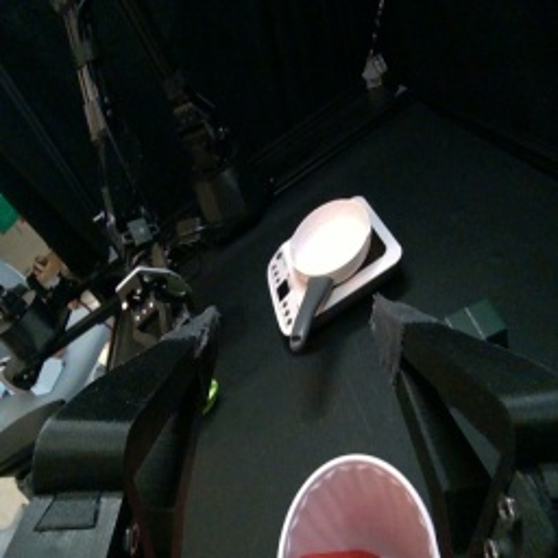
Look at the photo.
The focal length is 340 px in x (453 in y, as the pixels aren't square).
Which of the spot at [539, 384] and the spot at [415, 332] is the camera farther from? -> spot at [415, 332]
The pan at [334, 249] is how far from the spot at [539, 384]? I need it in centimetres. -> 40
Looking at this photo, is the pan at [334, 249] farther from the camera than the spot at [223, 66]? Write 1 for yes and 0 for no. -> 0
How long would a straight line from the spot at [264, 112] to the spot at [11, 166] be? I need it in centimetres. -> 59
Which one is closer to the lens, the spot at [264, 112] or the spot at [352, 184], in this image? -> spot at [352, 184]
